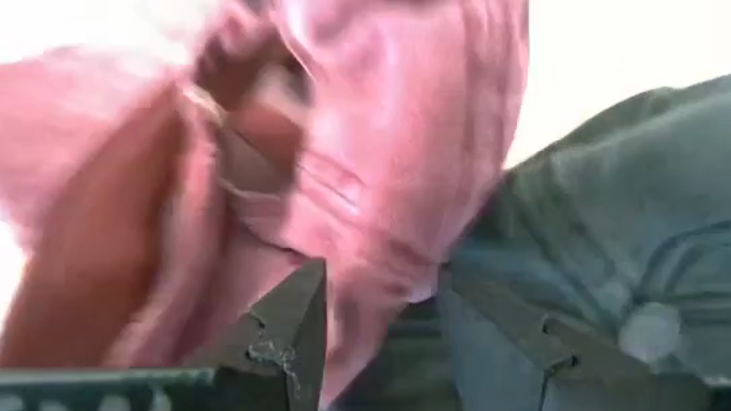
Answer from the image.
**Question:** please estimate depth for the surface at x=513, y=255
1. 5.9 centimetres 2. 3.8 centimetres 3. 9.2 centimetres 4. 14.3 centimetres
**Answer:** 4.

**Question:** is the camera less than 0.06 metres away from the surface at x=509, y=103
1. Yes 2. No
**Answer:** 2.

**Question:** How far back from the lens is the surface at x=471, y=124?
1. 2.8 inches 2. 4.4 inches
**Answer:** 2.

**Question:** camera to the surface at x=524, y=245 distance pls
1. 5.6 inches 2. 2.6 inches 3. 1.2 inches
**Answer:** 1.

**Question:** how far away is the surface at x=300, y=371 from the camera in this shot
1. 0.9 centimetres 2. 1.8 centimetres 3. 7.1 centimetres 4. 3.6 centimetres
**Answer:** 3.

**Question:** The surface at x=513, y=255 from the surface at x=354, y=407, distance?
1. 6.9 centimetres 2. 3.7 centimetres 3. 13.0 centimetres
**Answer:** 1.

